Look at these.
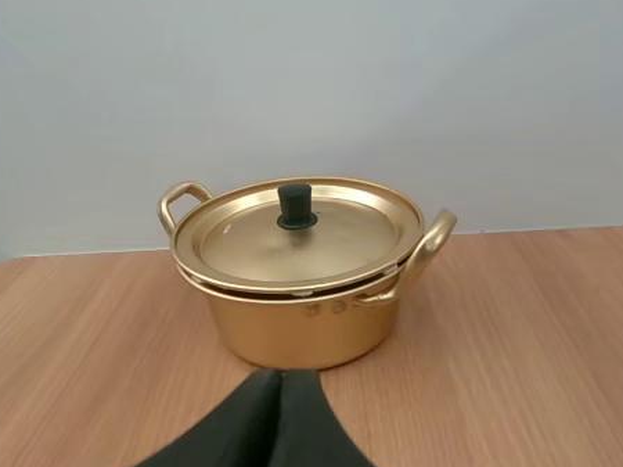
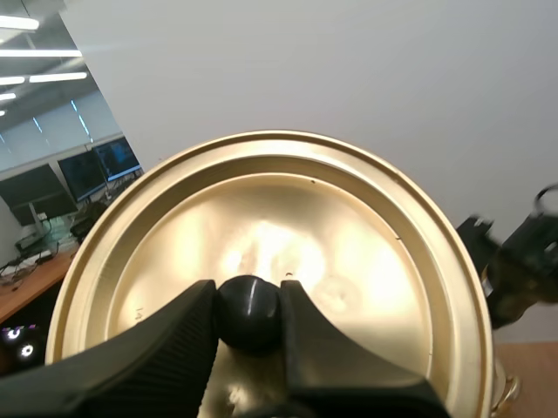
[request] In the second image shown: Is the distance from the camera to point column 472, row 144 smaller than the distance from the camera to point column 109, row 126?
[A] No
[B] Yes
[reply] B
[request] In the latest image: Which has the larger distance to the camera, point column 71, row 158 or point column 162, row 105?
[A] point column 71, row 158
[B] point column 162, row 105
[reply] A
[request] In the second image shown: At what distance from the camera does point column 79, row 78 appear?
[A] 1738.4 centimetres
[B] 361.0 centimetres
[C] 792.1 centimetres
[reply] B
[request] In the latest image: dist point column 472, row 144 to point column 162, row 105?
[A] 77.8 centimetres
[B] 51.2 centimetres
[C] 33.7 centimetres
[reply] B
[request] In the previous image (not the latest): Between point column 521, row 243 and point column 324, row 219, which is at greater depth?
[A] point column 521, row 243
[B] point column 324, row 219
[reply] A
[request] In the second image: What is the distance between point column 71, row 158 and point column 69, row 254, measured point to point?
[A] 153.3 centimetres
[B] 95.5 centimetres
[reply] B
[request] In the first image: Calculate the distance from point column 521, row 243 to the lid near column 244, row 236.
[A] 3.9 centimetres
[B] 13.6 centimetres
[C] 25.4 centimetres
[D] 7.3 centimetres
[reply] C
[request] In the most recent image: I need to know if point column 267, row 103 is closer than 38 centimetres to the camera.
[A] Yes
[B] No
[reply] B
